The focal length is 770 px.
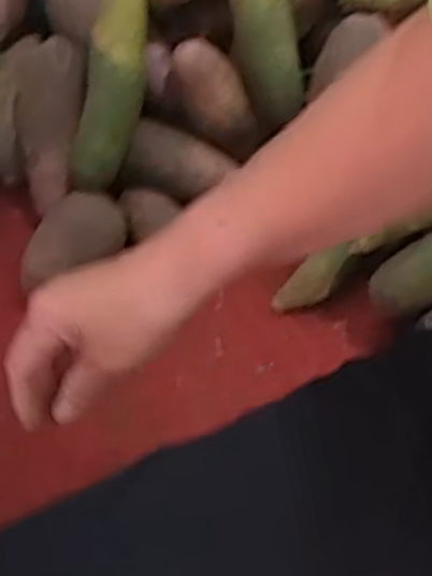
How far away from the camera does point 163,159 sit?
813 mm

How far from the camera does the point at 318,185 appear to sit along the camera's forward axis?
37.4 cm

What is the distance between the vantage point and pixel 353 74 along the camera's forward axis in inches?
14.59

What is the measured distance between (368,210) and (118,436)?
16.16 inches

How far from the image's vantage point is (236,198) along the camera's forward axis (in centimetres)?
37.9

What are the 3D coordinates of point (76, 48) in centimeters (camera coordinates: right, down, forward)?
(-14.0, -23.5, 81.1)

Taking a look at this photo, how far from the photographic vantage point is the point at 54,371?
0.421 meters

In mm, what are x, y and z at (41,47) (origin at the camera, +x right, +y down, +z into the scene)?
(-174, -234, 804)

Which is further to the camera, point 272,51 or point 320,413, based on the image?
point 272,51

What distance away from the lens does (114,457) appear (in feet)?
2.301

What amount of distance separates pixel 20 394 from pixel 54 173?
1.383 ft

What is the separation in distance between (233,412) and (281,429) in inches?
14.30

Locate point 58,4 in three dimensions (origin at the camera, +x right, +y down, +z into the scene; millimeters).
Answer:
(-155, -272, 800)

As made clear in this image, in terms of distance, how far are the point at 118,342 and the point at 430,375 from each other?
0.508 feet

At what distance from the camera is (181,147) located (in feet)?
2.661

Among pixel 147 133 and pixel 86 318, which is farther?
pixel 147 133

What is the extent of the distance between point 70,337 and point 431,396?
18.5 centimetres

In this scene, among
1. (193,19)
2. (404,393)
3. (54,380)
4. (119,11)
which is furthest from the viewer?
(193,19)

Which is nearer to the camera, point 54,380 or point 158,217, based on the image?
point 54,380

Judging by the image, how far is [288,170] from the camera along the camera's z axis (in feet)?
1.228

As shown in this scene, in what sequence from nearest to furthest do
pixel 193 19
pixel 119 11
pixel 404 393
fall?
pixel 404 393 < pixel 119 11 < pixel 193 19

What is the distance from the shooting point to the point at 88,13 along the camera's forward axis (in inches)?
31.59

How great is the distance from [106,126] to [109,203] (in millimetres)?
74
